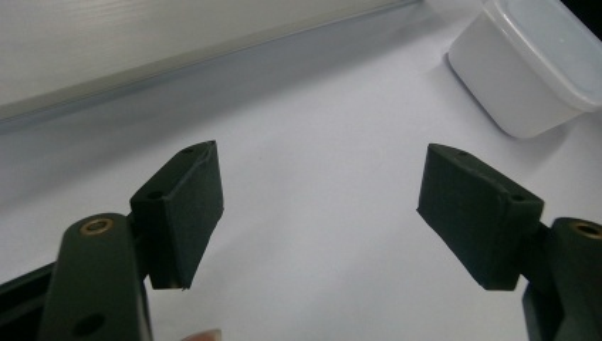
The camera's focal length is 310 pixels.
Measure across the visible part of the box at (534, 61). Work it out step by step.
Physical span ~ 12.3 cm
Endpoints: (485, 112), (578, 18)
Span in pixels = sqrt((578 - 485)**2 + (112 - 18)**2) = 132 px
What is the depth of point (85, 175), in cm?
15.4
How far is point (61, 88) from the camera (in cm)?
15.5
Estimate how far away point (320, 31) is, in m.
0.261
